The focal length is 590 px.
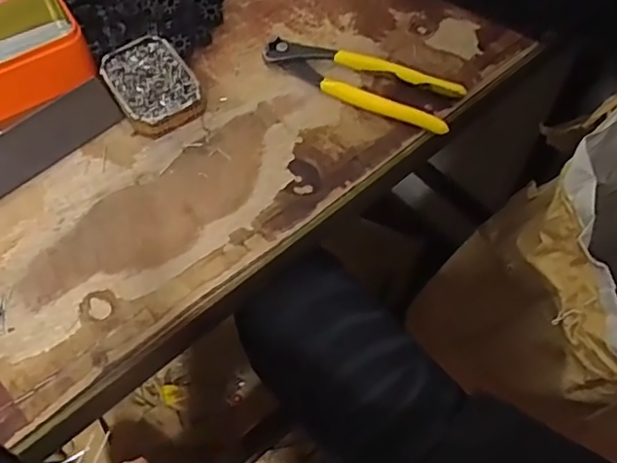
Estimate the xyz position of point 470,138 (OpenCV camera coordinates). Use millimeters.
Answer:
(258, -148, 938)

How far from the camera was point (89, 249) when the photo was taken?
1.370 ft

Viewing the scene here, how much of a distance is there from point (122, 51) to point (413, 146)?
9.76 inches

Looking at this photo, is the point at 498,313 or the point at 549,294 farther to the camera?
the point at 498,313

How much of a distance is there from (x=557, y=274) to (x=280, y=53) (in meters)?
0.295

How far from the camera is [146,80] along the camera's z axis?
474 millimetres

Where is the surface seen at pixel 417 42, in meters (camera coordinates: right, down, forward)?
(0.092, -0.161, 0.502)

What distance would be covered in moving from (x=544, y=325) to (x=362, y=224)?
0.741 metres

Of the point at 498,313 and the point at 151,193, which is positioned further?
the point at 498,313

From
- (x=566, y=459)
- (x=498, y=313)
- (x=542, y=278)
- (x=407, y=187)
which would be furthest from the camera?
(x=407, y=187)

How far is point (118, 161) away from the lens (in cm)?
45.4

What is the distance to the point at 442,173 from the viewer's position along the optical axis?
103.7 centimetres

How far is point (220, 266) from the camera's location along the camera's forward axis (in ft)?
1.334

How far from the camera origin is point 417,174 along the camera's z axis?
1088mm

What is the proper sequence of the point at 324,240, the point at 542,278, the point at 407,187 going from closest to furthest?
the point at 542,278, the point at 407,187, the point at 324,240

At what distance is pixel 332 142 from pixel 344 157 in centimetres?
1.6

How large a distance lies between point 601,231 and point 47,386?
70.5 cm

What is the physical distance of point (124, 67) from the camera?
0.475 meters

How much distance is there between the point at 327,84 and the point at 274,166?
0.273ft

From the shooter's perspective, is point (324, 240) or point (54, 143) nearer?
point (54, 143)

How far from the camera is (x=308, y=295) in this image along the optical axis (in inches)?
17.50

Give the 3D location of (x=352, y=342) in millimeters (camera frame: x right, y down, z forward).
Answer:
(32, 81, 428)

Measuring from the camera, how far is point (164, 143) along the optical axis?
462 mm
